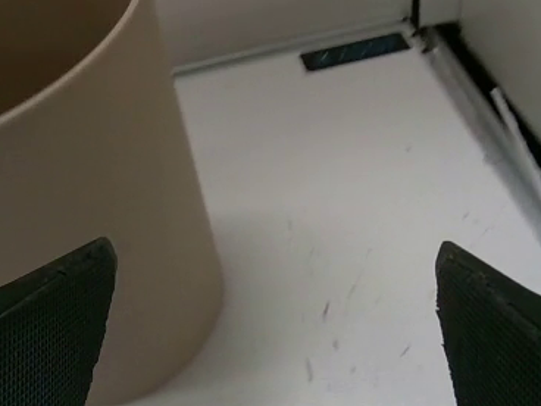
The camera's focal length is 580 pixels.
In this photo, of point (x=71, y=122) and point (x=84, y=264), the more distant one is point (x=71, y=122).
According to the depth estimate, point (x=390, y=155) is 19.0 inches from the camera.
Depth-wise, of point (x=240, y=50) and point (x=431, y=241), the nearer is point (x=431, y=241).
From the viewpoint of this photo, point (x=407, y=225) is 17.1 inches away.
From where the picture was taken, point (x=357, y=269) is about 16.4 inches away.
